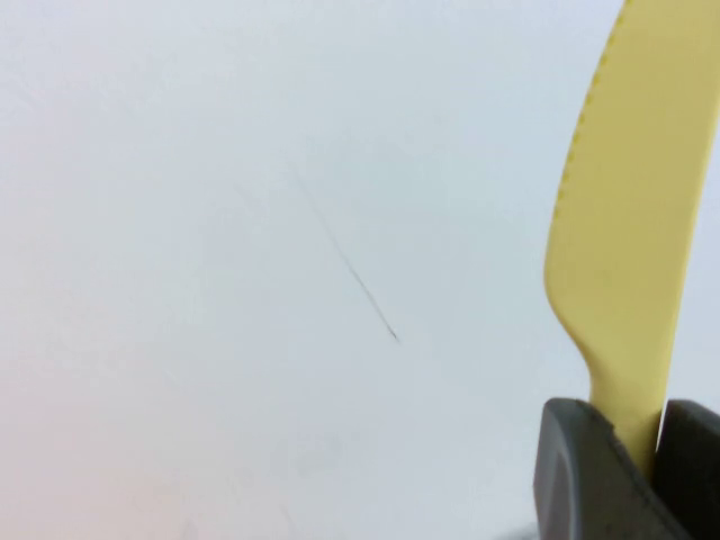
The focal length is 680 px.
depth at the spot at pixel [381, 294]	384 mm
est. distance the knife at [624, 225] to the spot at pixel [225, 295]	226 mm
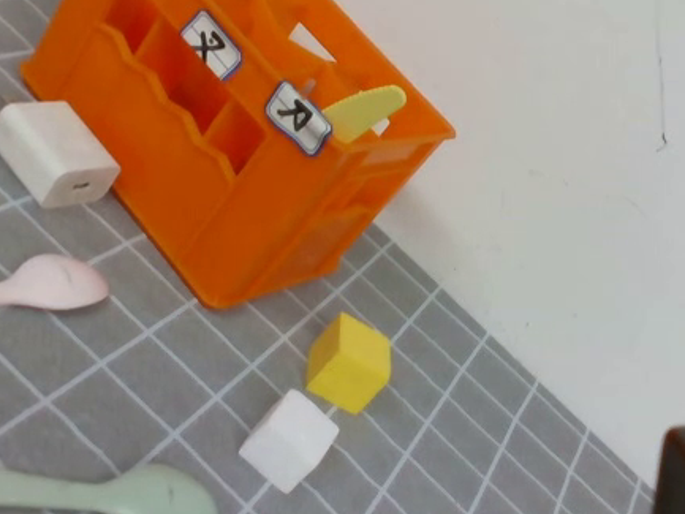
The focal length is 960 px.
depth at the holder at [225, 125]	508 mm
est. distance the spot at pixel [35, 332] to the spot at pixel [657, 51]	422 mm
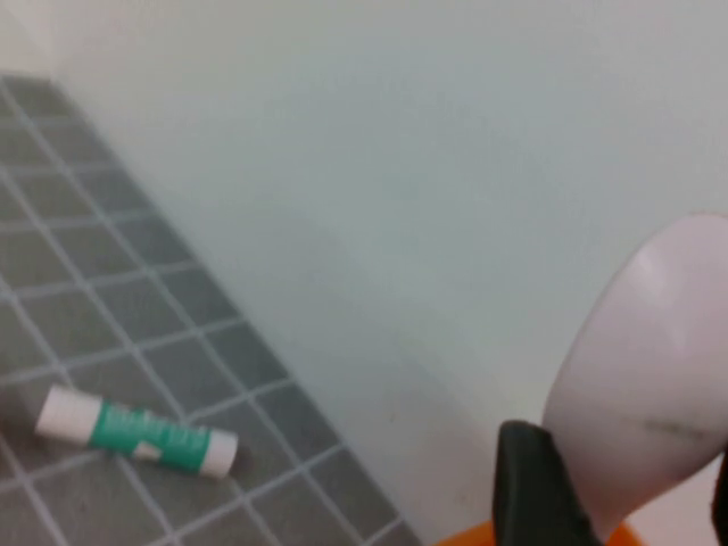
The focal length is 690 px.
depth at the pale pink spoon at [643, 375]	111 mm
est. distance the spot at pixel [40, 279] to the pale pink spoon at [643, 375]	331 mm
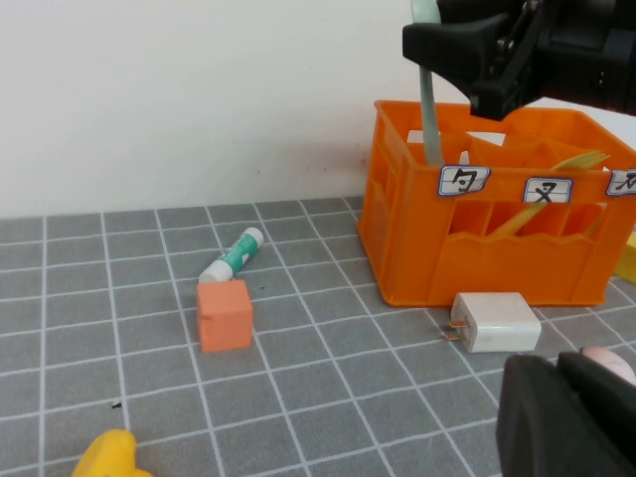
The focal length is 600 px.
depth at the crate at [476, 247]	483 mm
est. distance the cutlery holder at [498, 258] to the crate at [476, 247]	24 mm
